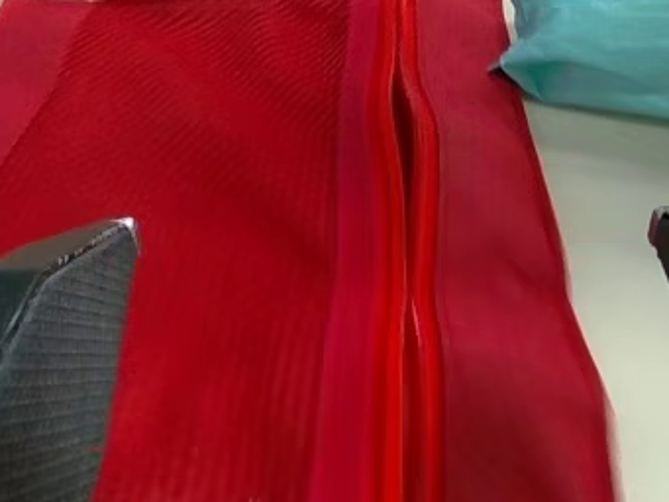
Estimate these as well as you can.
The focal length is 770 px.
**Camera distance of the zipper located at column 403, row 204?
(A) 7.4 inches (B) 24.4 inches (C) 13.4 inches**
A

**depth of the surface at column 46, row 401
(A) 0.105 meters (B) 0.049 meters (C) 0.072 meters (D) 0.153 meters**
C

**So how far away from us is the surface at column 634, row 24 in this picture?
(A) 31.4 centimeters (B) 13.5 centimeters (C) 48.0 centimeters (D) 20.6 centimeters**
D

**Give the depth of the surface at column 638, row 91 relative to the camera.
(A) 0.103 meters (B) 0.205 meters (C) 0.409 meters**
B

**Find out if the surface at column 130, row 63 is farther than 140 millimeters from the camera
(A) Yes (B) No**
A

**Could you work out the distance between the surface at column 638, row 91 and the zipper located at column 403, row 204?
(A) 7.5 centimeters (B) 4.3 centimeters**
A

